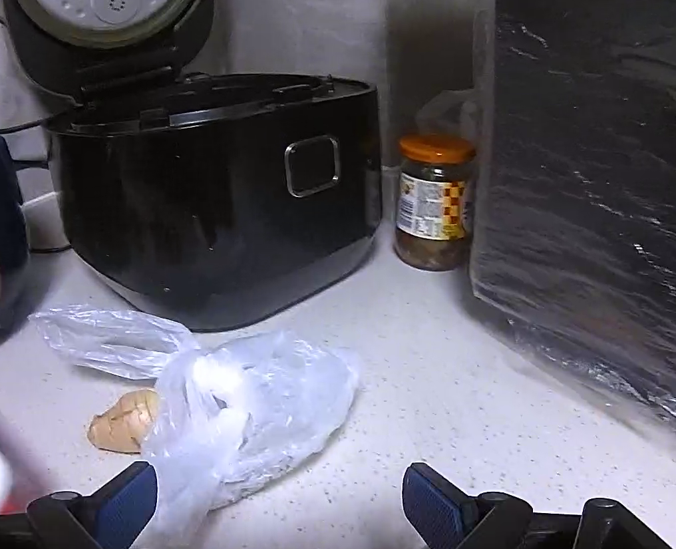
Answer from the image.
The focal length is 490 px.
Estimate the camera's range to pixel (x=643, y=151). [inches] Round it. 9
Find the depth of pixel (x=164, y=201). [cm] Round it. 33
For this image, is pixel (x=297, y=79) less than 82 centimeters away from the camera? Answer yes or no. yes
